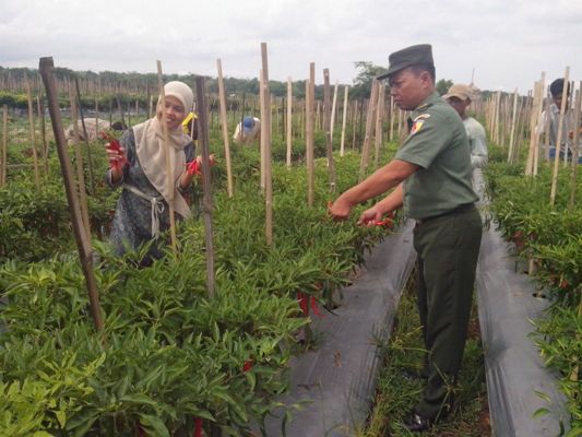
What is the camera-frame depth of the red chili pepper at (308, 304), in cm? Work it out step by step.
Edges: (305, 293), (305, 316)
Physical span across the line of sight ~ 11.3 cm
Span in the image = 316 - 293 = 23 px
Focal length ~ 530 px
Distance from the camera = focal length * physical span / span in the image = 530 * 11.3 / 23 = 260.4 cm
